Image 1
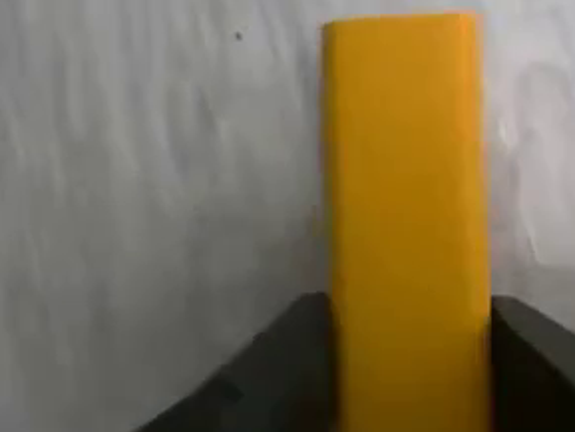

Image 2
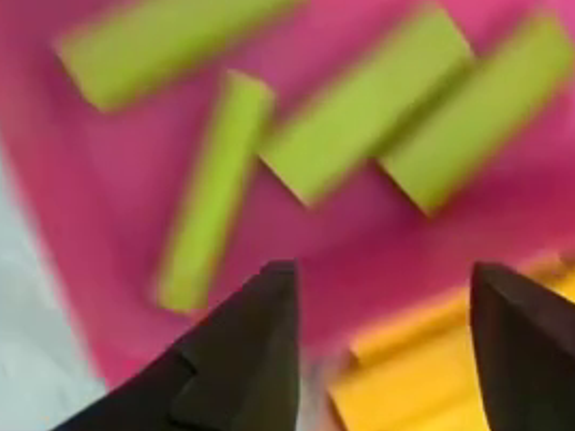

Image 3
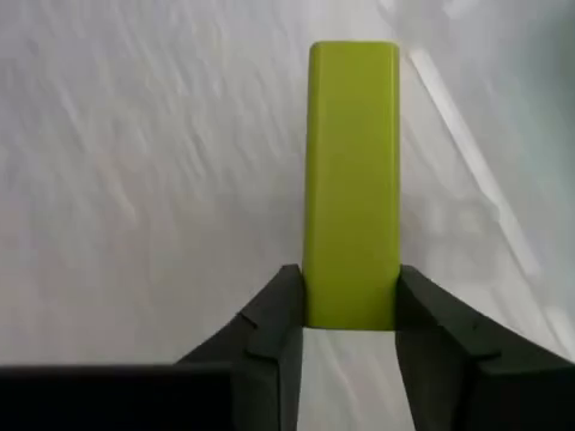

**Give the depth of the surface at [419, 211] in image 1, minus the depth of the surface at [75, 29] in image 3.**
-0.074m

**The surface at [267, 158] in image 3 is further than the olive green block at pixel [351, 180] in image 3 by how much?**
0.061m

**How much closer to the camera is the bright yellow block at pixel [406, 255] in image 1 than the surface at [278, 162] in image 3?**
0.065m

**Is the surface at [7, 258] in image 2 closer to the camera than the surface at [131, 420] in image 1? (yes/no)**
No

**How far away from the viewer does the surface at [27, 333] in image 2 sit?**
0.246m

